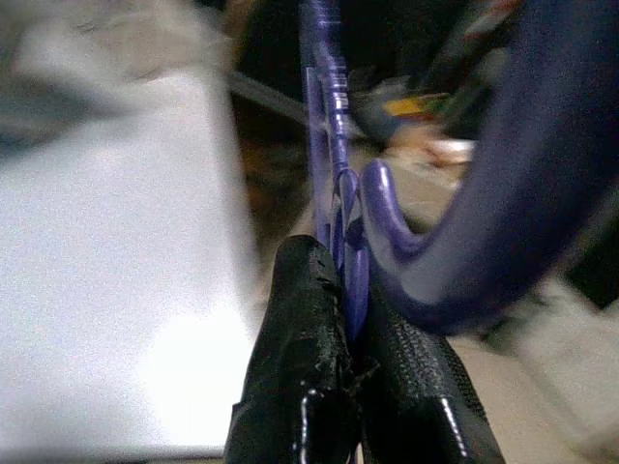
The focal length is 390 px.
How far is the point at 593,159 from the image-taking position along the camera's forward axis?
4.9 cm

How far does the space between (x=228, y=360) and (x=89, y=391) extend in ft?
0.294

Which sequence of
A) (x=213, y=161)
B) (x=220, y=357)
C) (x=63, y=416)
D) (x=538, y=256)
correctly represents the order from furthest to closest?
(x=213, y=161) > (x=220, y=357) > (x=63, y=416) > (x=538, y=256)

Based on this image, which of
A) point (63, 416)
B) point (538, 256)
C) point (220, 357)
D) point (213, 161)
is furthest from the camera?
point (213, 161)

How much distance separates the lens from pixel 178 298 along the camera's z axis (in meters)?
0.297

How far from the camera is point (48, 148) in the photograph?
354mm

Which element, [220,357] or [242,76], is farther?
[242,76]

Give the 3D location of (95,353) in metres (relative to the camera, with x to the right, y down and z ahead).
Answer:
(-0.127, 0.074, 0.232)

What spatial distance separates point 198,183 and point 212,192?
0.018 m

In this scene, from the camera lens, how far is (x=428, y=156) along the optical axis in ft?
3.685

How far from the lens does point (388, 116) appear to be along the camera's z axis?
0.990 metres

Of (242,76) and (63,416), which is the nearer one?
(63,416)

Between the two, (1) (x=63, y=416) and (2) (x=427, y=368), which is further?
(1) (x=63, y=416)

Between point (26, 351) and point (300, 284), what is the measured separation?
0.715 ft

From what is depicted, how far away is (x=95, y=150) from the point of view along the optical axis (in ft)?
1.271

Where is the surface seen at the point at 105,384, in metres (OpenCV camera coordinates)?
(-0.115, 0.089, 0.222)

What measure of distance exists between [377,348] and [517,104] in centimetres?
4.1

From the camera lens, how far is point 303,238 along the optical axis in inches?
3.42

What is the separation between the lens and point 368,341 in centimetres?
6.5

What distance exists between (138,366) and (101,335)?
0.031 meters

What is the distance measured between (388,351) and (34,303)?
0.825ft

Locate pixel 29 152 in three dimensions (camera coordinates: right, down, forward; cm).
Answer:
(-24.1, -6.6, 33.8)

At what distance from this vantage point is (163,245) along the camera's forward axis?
334 millimetres
